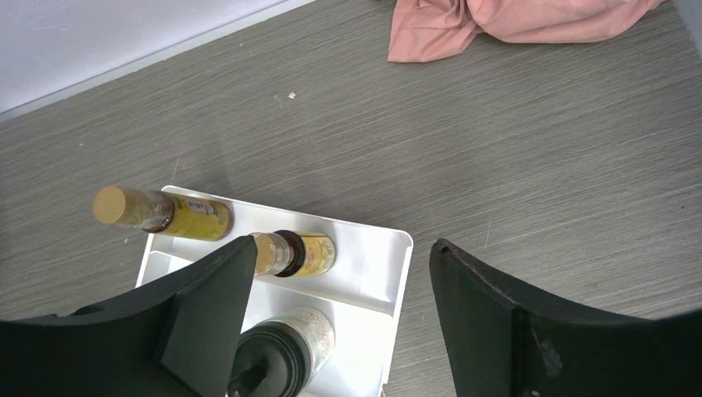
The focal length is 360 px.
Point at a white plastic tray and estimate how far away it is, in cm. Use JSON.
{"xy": [357, 293], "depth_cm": 36.3}
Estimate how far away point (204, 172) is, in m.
0.417
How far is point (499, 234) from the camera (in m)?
0.349
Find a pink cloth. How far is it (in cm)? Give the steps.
Location: (437, 25)
Edges: (391, 31), (623, 31)
Apparent size = 623 − 391 = 232 px
Actual size ≈ 21.9 cm
Distance from the camera = focal length × actual size ÷ apparent size = 360 × 21.9 ÷ 232 = 34.0 cm
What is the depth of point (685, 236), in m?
0.319
